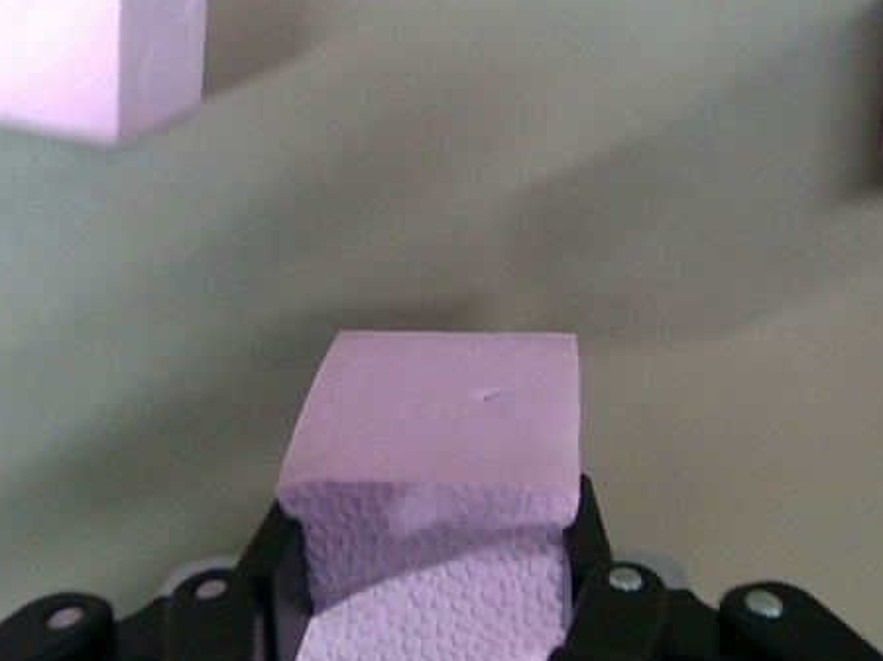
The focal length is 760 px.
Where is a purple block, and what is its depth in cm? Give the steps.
Location: (429, 480)
Edges: (297, 517), (573, 517)
Size in pixels = 573 - 297 = 276 px
Actual size ≈ 5.0 cm
Distance = focal length · actual size / size in pixels = 760 · 5.0 / 276 = 13.8 cm
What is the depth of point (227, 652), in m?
0.095
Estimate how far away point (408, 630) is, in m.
0.143
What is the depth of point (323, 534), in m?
0.139
